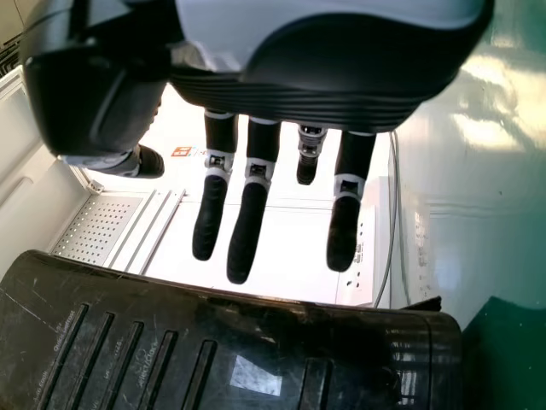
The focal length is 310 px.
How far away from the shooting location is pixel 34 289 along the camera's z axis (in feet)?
0.479

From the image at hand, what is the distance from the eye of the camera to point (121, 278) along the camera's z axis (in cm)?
15.2

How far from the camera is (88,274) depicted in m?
0.155

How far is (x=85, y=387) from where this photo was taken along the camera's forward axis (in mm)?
103

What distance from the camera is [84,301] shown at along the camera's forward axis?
0.141 meters

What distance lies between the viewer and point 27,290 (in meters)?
0.145

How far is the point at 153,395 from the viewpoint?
0.103 meters

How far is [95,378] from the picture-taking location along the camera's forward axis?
0.351 feet
